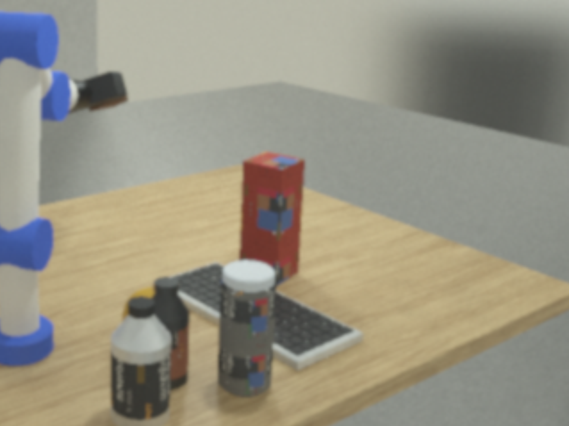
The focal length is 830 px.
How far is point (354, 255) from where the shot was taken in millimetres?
1470

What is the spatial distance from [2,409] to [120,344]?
174 mm

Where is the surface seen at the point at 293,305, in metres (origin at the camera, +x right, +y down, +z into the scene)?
(0.010, 0.133, 1.230)

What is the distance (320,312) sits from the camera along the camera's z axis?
1.222 meters

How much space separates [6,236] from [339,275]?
0.586m

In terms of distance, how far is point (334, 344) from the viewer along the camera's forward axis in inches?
44.79

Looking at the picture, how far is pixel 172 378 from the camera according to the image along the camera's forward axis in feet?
3.340

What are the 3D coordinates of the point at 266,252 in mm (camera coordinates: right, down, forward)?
(-30, 61, 1316)

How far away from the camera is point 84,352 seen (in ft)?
3.573

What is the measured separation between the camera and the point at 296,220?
1.338 metres

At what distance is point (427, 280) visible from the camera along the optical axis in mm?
1392

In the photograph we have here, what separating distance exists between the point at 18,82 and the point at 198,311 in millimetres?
438

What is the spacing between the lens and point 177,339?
3.294 ft

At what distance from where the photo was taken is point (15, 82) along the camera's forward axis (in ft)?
3.129

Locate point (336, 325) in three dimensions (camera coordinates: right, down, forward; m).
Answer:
(0.067, 0.153, 1.183)
